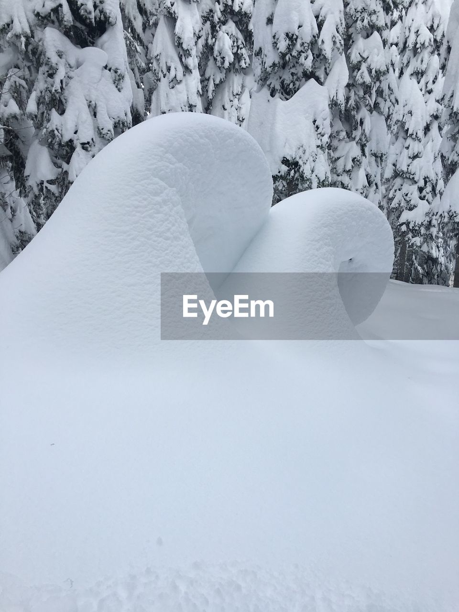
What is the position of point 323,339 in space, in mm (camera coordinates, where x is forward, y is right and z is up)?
(3326, 768, -272)

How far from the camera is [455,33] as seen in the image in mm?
10570

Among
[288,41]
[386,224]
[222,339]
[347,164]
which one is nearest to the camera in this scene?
[222,339]

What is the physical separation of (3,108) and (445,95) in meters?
10.2

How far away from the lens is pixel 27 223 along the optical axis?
889cm

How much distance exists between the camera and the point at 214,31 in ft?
49.1

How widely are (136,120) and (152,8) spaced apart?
19.0ft

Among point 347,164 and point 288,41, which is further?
point 347,164

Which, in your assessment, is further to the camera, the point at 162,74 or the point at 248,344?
the point at 162,74

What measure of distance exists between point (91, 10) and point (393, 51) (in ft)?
30.4

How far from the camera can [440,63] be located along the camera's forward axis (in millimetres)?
12555

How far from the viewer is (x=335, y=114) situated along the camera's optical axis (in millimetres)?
10109

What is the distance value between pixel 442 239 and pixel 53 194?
11.1 metres

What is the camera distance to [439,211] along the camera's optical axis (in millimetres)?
10359

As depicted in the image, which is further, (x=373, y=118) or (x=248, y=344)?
(x=373, y=118)

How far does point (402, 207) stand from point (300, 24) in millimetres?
6777

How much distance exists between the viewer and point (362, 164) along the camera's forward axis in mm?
10555

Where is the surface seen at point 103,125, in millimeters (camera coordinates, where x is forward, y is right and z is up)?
(7668, -2364, 3391)

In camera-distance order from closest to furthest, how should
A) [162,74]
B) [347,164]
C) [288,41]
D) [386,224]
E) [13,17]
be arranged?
[386,224] < [13,17] < [288,41] < [347,164] < [162,74]

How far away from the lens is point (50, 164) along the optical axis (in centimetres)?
772

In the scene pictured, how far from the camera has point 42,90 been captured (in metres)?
7.48

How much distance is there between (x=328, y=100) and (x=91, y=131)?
4.95 m

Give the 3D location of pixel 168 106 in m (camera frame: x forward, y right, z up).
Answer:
(13.24, -2.00, 6.49)
